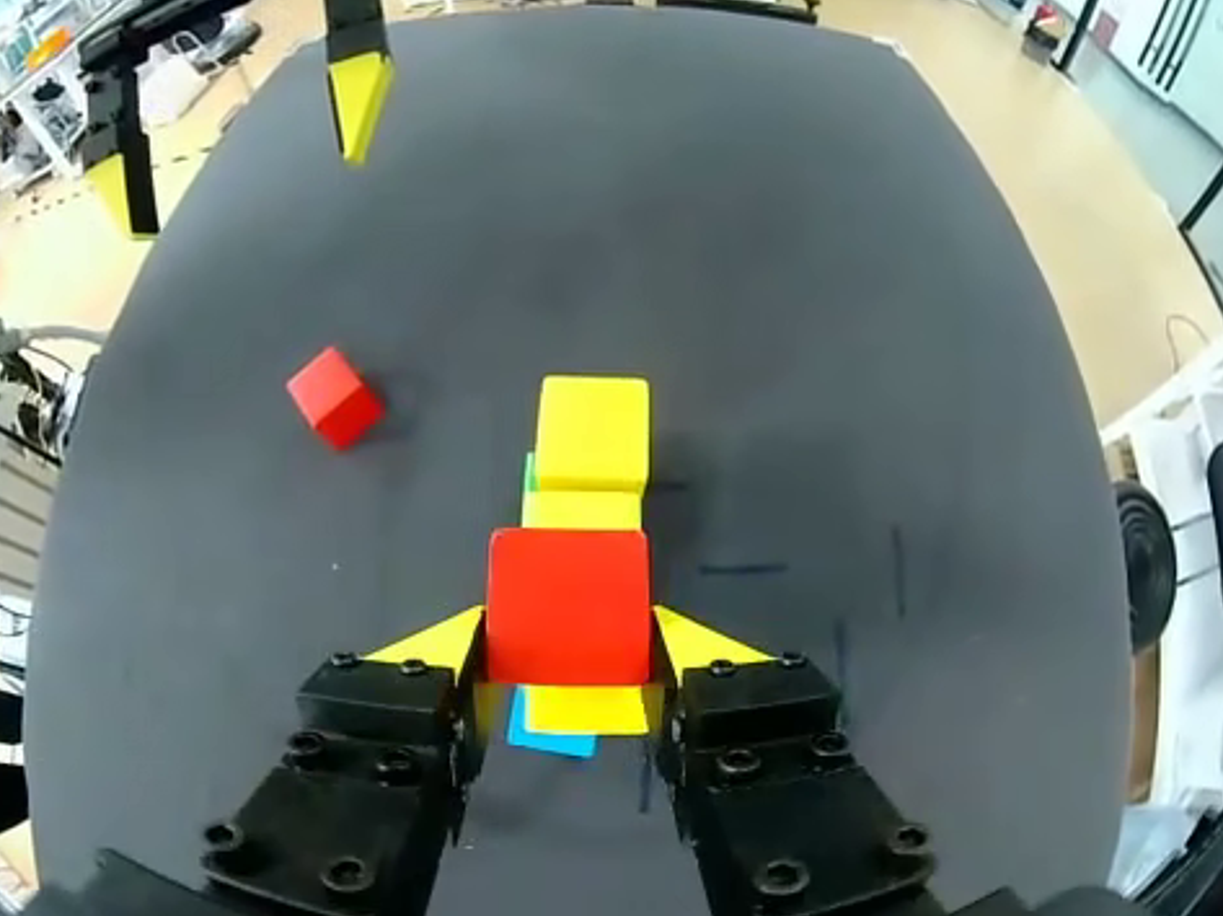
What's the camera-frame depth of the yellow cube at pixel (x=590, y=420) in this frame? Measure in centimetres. Its depth is about 14.9 centimetres.
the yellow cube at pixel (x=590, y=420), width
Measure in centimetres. Looks like 2.9 centimetres.
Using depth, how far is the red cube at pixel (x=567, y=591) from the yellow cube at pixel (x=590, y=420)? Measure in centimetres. About 5.8 centimetres.
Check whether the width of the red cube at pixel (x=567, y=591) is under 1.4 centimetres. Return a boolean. False
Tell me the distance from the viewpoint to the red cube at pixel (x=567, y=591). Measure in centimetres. 10.1 centimetres.
